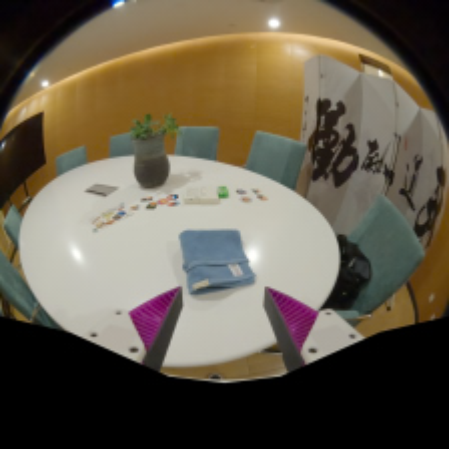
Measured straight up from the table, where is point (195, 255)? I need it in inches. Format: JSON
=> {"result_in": 2.1}
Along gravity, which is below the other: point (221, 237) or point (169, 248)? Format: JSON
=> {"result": "point (169, 248)"}
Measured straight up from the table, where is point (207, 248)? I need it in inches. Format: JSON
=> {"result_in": 1.9}
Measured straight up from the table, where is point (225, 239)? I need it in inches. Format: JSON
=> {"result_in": 1.8}
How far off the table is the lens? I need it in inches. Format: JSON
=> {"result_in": 15.6}
